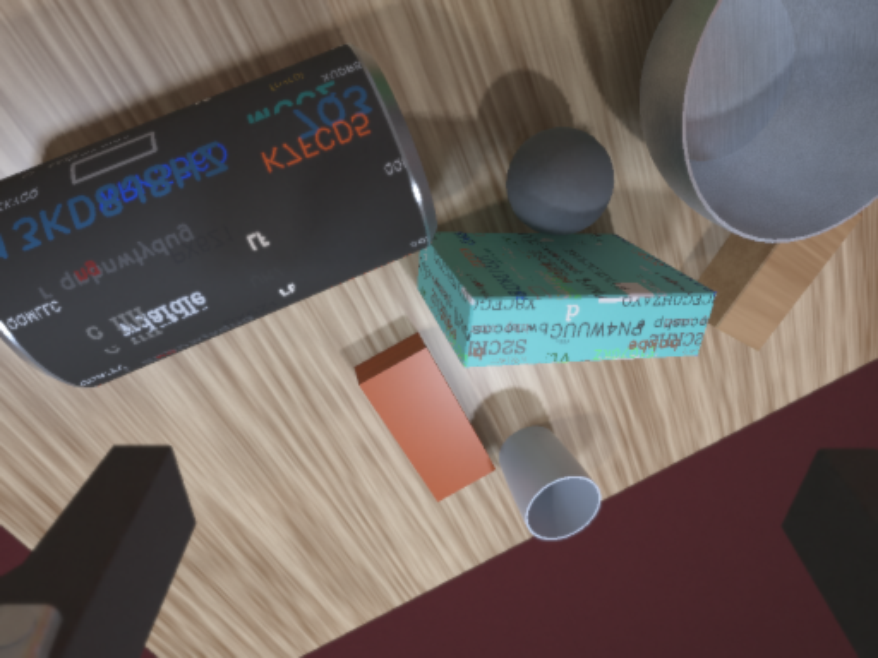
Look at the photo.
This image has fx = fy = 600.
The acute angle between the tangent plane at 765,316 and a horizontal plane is 0°.
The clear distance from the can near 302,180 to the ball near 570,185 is 3cm.
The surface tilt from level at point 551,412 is 0°.
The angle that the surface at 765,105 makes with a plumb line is 90°.
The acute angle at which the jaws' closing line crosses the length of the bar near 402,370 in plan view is 64°.
